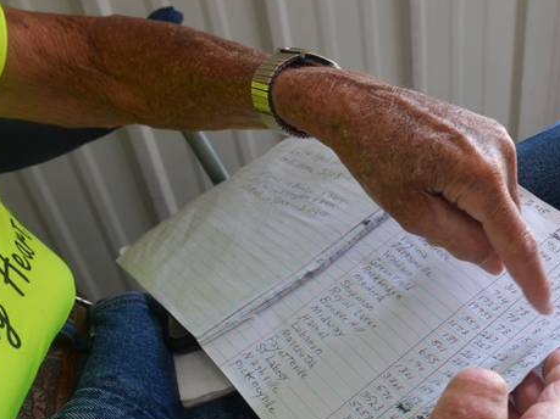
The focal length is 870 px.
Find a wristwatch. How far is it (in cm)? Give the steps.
Pixel: (267, 80)
Opposite edges: (264, 123), (298, 48)
Size in the image = sqrt((298 - 264)^2 + (123 - 48)^2) = 82 px
Real size ≈ 5.6 cm
Distance = focal length * real size / size in the image = 870 * 5.6 / 82 = 59.4 cm
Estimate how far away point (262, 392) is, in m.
0.53
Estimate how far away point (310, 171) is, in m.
0.66
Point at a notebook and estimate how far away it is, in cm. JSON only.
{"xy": [364, 307], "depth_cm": 55.4}
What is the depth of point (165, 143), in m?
0.90
